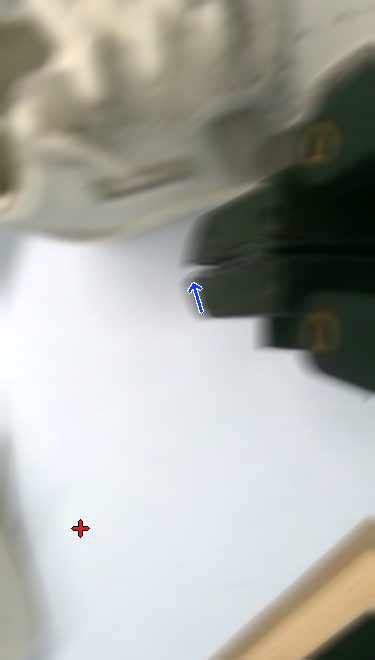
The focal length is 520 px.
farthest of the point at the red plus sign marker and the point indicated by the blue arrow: point at the red plus sign marker
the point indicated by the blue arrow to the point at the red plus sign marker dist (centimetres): 16.5
